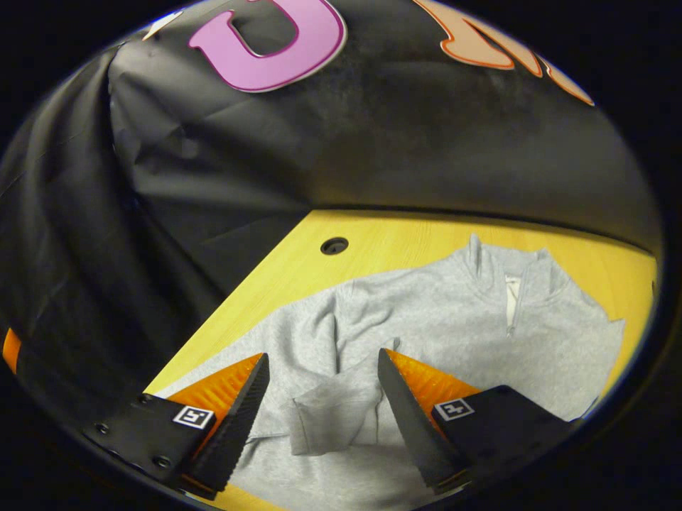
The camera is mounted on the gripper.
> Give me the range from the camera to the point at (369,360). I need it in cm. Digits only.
21.1
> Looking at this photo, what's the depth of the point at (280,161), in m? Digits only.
0.416
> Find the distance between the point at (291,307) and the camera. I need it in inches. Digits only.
12.2
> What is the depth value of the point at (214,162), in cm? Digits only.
41.3
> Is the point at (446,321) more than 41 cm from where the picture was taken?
no
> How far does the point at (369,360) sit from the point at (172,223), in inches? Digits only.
25.2
